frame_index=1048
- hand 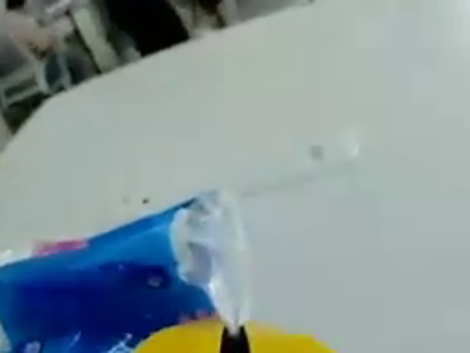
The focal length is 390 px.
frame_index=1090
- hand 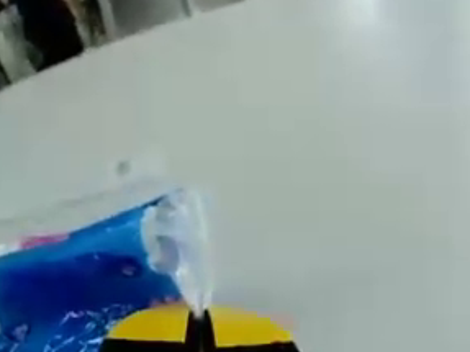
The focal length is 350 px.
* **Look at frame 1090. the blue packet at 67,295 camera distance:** 0.13 m.
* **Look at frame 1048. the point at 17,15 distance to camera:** 2.40 m.
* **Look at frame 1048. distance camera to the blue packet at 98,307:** 0.13 m.
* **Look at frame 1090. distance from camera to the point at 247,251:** 0.24 m.
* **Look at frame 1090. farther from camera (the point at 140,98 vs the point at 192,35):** The point at 192,35.
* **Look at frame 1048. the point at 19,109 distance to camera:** 2.66 m.
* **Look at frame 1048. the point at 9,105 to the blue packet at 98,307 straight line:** 3.07 m.
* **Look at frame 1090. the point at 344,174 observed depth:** 0.28 m.
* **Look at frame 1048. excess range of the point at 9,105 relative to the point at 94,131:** 1.96 m.
